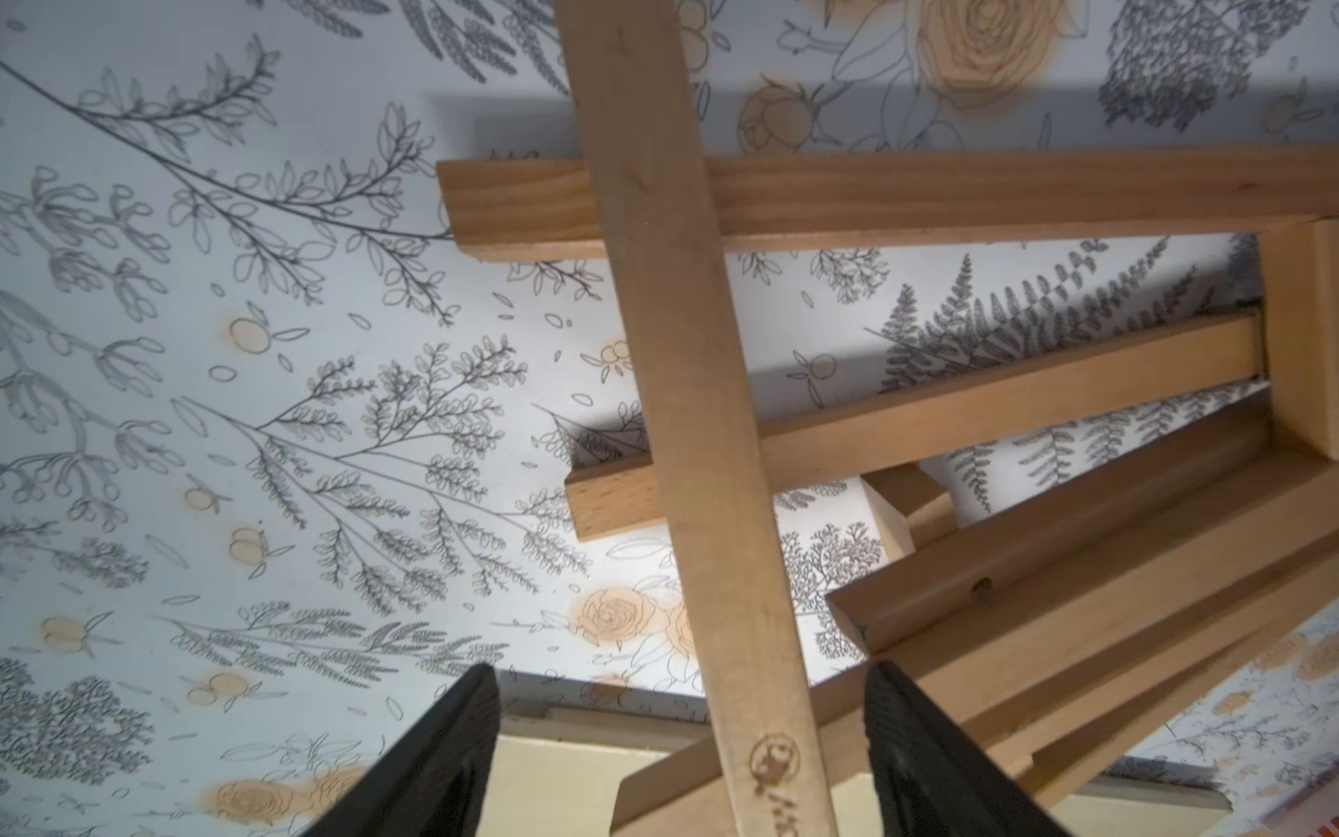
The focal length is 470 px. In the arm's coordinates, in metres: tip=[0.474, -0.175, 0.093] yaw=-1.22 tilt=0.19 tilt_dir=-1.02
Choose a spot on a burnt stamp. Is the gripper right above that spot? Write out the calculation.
Burnt stamp: pixel (775, 762)
Spot straight below the gripper: (645, 516)
Error right in the picture ≈ 0.017 m
Error up in the picture ≈ -0.011 m
Picture right, in the arm's axes = (cos(yaw), sin(yaw)) = (cos(-1.22), sin(-1.22)) = (0.344, -0.939)
Picture up, in the arm's axes = (-sin(yaw), cos(yaw)) = (0.939, 0.344)
Move = error right × picture right + error up × picture up = 0.017 × (0.344, -0.939) + (-0.011) × (0.939, 0.344) = (-0.004, -0.020) m
New position = tip + move = (0.474, -0.175) + (-0.004, -0.020) = (0.470, -0.195) m
Distance to move = √((-0.004)² + (-0.020)²) = 0.02040 m
Lined up (within 0.02 m)? 0.02040 ≥ 0.02, so no
